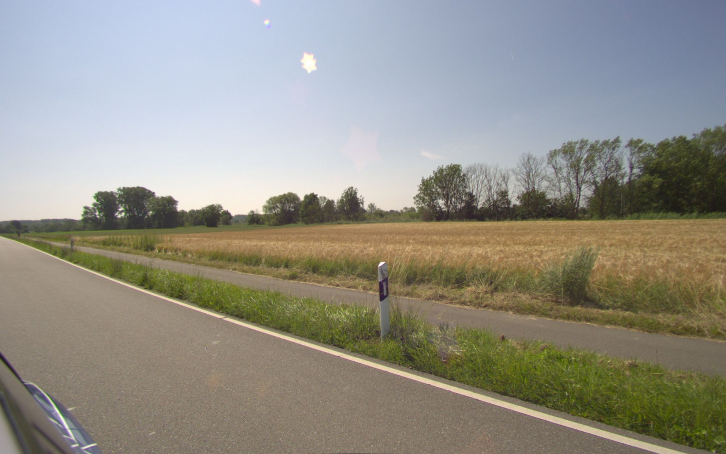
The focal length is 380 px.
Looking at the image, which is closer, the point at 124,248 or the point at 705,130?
the point at 124,248

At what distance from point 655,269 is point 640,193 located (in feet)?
245

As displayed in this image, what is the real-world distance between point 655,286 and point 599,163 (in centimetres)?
8126

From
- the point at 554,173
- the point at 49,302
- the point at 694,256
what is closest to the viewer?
the point at 49,302

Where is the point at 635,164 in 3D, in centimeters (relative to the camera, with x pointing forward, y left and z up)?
(6558, -4840, 1037)

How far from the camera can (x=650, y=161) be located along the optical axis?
63.8 meters

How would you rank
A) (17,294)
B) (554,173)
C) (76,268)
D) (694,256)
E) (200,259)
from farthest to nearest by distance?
(554,173)
(200,259)
(76,268)
(694,256)
(17,294)

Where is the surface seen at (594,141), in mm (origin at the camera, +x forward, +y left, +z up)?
(68950, -43416, 15011)

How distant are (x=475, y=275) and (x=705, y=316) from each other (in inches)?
166

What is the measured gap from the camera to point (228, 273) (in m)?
14.6

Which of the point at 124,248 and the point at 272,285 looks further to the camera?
the point at 124,248

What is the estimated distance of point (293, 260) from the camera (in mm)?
14505

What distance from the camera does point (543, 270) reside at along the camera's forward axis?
8.78 meters

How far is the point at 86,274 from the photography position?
13636 mm

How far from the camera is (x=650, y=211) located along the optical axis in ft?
205

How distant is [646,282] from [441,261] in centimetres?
480

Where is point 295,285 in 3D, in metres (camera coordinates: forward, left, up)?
(11.43, 1.87, -1.76)

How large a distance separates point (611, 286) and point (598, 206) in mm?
73750

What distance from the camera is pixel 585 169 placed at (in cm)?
6733

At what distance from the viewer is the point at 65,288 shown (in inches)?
403

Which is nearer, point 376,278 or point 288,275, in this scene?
point 376,278

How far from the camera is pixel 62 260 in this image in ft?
64.0

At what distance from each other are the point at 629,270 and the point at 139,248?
28569 millimetres
